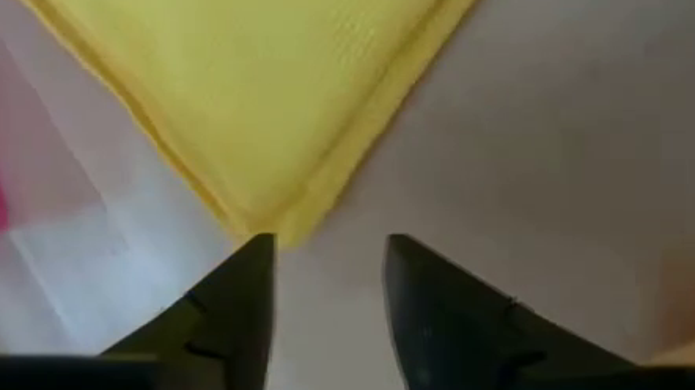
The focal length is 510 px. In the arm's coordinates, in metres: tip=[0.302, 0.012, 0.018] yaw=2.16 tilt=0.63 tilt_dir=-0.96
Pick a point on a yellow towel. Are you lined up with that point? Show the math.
Yellow towel: at (257, 2)
Where the gripper would land if lowered vertically: (391, 213)
Error right in the image ≈ -0.038 m
Error up in the image ≈ 0.051 m
Image right, in the arm's axes = (cos(yaw), sin(yaw)) = (cos(2.16), sin(2.16)) = (-0.556, 0.831)
Image up, in the arm's axes = (-sin(yaw), cos(yaw)) = (-0.831, -0.556)
Move = error right × image right + error up × image up = -0.038 × (-0.556, 0.831) + 0.051 × (-0.831, -0.556) = (-0.021, -0.060) m
New position = tip + move = (0.302, 0.012) + (-0.021, -0.060) = (0.281, -0.048) m
Distance to move = √((-0.021)² + (-0.060)²) = 0.064 m
Lined up (within 0.02 m)? 0.064 ≥ 0.02, so no
